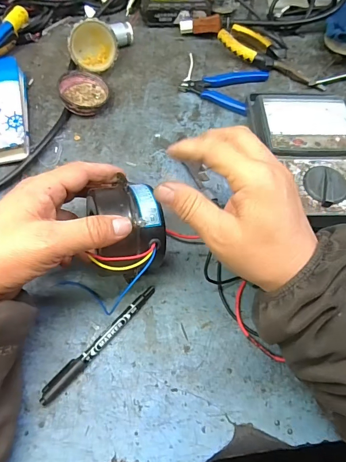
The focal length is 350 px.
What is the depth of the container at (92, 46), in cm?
45.6
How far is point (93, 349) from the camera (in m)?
0.318
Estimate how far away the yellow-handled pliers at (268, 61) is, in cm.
49.5
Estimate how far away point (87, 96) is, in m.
0.435
